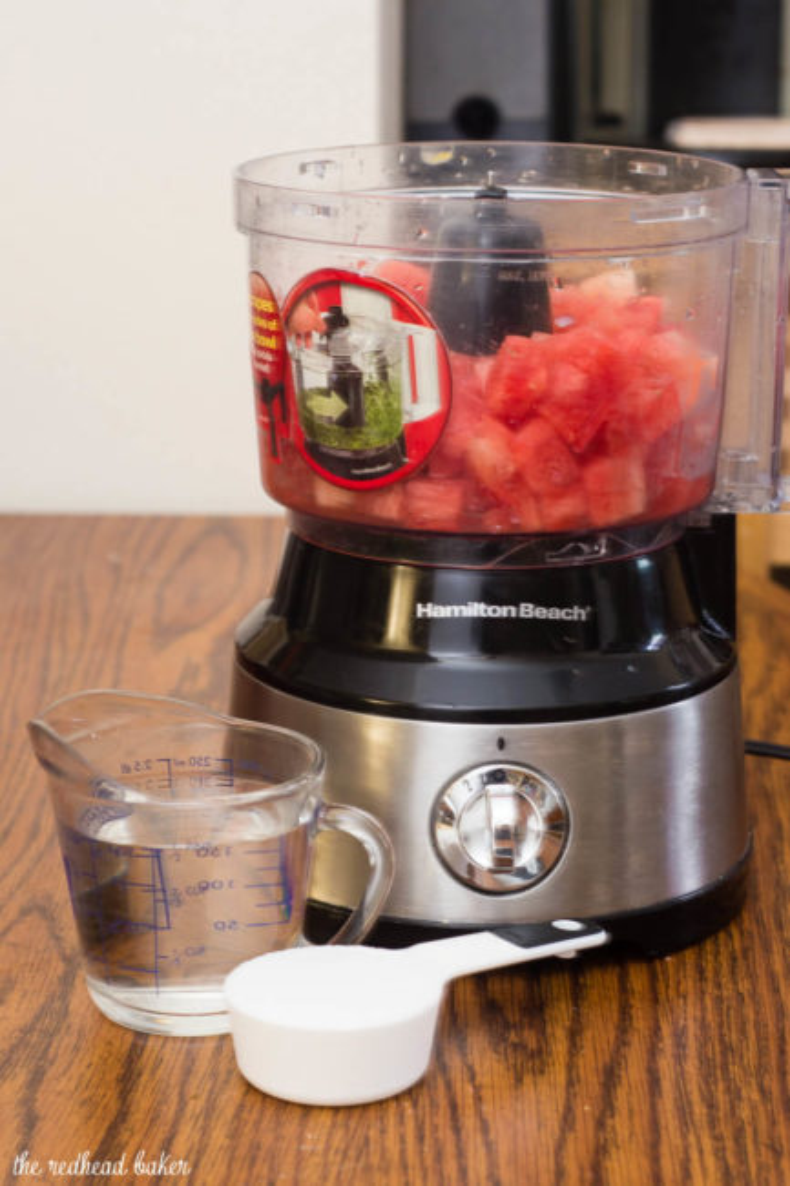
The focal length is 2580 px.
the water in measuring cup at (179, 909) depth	0.816 metres
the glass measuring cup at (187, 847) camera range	0.811 metres
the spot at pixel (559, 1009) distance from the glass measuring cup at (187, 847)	0.142 metres
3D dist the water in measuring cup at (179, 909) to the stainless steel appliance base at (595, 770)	0.148 metres
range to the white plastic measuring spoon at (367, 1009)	0.789 metres
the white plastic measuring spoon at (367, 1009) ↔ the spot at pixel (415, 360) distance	0.213 metres
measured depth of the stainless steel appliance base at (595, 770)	0.860 metres
